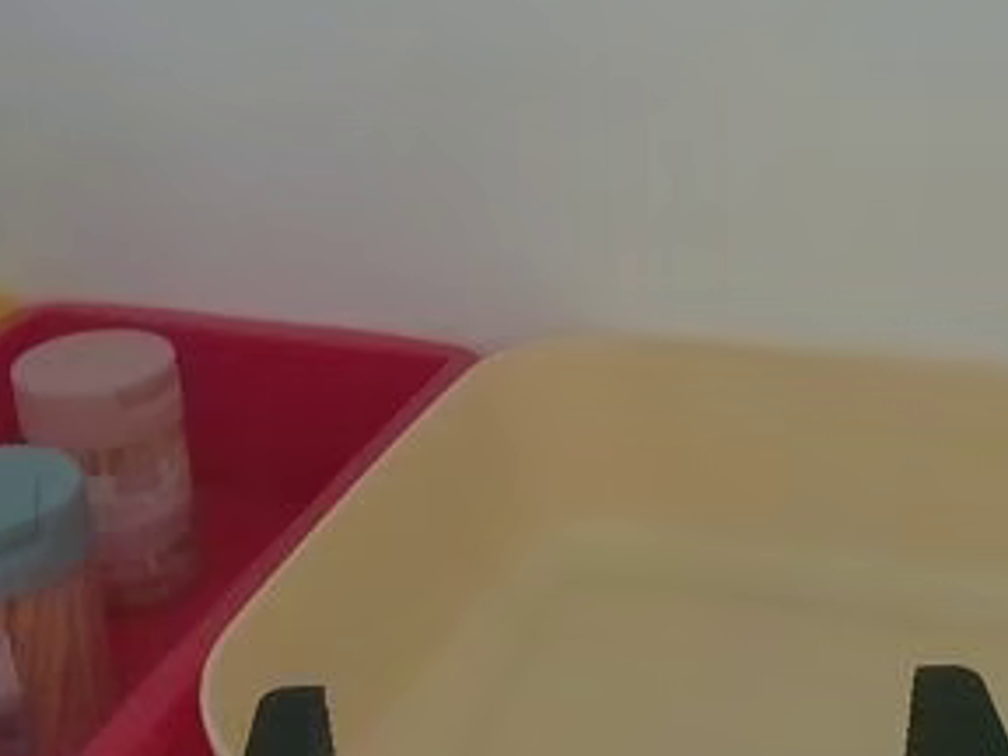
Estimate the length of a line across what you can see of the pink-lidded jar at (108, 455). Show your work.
True size ≈ 8.6 cm
Edges: (88, 335), (133, 604)
Size in the image = √((133 − 88)² + (604 − 335)²) = 273 px
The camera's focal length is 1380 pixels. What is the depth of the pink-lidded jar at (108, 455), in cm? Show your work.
Distance = focal length × true size / size in the image = 1380 × 8.6 / 273 = 43.5 cm
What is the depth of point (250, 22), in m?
0.46
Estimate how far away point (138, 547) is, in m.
0.43
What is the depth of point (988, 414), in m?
0.44
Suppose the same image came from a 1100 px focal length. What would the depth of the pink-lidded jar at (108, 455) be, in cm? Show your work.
Distance = focal length × true size / size in the image = 1100 × 8.6 / 273 = 34.7 cm
